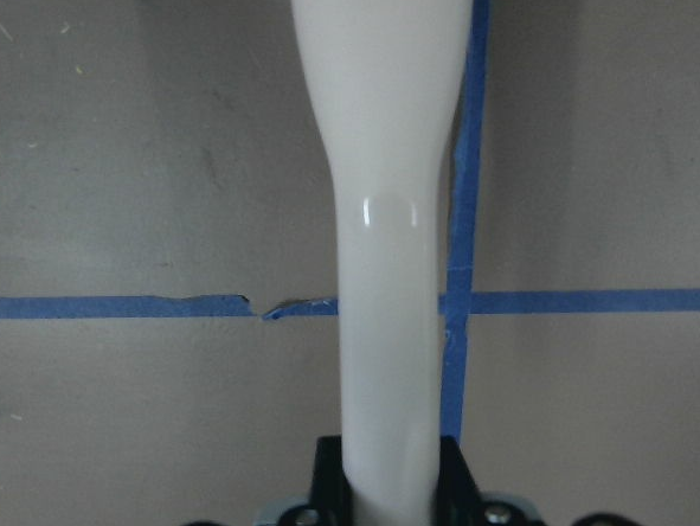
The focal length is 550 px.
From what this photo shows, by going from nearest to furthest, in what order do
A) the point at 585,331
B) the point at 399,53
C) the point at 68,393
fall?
the point at 399,53, the point at 585,331, the point at 68,393

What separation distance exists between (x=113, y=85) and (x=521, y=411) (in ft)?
0.682

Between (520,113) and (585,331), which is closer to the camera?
(520,113)

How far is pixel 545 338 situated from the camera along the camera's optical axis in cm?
22.4

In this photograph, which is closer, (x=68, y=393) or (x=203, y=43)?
(x=203, y=43)

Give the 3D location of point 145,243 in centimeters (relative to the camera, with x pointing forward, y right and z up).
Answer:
(21.3, -8.0, 0.8)

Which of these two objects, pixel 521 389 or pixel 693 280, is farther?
pixel 521 389

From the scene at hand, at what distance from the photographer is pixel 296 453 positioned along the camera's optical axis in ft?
0.830

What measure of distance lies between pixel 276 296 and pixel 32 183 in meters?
0.100

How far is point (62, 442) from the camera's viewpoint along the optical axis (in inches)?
10.03

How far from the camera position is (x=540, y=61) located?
7.09 inches

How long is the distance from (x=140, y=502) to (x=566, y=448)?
0.206 m

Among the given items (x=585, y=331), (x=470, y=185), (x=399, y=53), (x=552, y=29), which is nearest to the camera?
(x=399, y=53)

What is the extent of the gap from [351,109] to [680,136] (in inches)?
5.26

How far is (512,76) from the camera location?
7.16 inches

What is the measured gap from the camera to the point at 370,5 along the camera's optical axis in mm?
117

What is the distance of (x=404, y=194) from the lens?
12.2cm

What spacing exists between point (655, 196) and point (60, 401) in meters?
0.260

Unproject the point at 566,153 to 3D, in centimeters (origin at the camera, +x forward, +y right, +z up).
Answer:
(19.3, 7.6, 3.9)

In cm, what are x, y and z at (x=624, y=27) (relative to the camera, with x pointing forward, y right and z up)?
(17.6, 8.8, 7.6)

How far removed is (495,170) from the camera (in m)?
0.195

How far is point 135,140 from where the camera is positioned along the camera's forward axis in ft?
0.645
